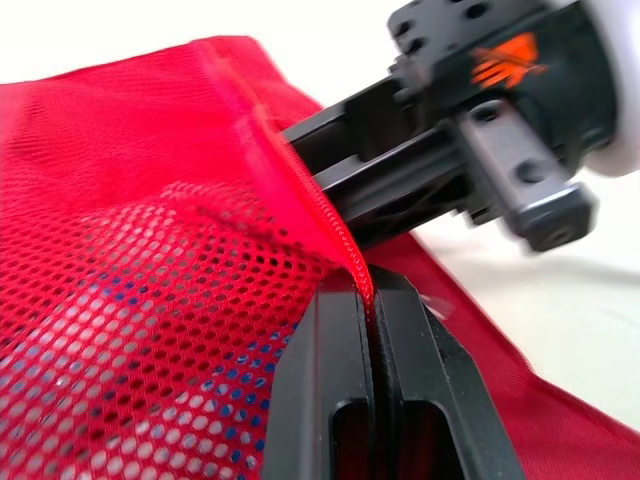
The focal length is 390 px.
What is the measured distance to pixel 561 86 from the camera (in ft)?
0.289

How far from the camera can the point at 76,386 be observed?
0.097 meters

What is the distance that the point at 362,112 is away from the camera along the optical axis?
0.393 feet

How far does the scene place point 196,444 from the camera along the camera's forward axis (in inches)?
3.35

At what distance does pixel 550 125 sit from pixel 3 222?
17.3 cm

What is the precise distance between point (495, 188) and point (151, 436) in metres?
0.095

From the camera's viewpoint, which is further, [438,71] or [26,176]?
[26,176]

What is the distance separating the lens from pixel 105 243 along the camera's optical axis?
0.124 meters

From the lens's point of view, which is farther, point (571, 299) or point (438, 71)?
point (571, 299)

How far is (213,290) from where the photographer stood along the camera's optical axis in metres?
0.108

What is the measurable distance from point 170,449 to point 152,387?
0.017m

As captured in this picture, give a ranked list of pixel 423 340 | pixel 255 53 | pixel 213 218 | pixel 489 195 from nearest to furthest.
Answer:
1. pixel 423 340
2. pixel 489 195
3. pixel 213 218
4. pixel 255 53

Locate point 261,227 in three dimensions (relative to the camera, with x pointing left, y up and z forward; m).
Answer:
(0.018, 0.004, 0.118)

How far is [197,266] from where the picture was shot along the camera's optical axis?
11.4cm

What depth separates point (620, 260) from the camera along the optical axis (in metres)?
0.150

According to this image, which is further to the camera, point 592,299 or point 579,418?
point 592,299

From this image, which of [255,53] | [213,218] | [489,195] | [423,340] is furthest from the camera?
[255,53]

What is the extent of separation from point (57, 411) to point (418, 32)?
0.130 metres

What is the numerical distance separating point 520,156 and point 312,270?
0.189 feet

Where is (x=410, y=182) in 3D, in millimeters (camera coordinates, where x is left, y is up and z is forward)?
(-23, 15, 101)

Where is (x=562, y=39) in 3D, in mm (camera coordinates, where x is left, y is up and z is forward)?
(-53, 44, 85)

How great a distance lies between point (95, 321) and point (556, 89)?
0.131 metres

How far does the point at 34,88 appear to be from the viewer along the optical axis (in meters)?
0.202
